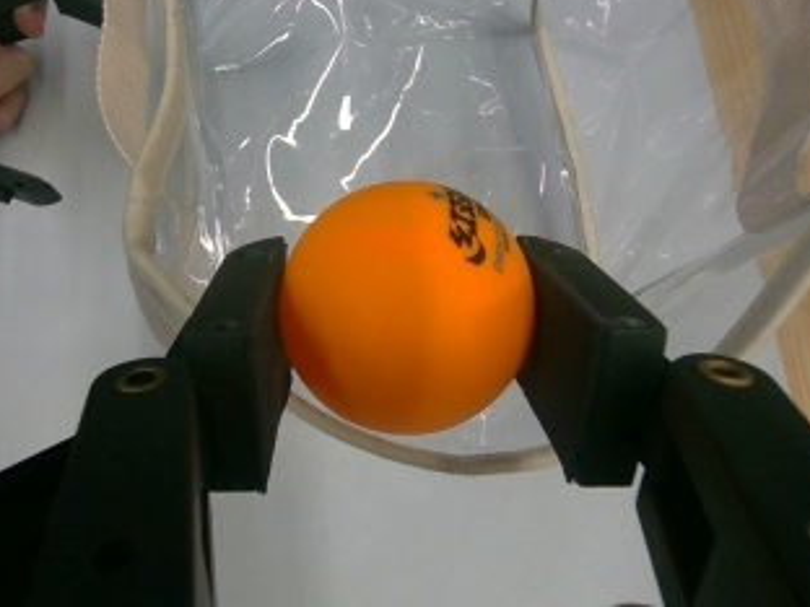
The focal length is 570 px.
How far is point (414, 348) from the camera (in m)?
0.084
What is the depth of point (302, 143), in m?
0.355
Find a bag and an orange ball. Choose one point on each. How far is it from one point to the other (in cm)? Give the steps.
Bag: at (671, 130), depth ≈ 36.0 cm
Orange ball: at (403, 312), depth ≈ 8.3 cm
Difference in the image plane ≈ 22.1 cm
Depth difference = 36.0 − 8.3 = 27.7 cm
Distance = √(difference in the image plane² + depth difference²) = √(22.1² + 27.7²) = 35.4 cm
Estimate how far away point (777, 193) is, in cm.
17.5
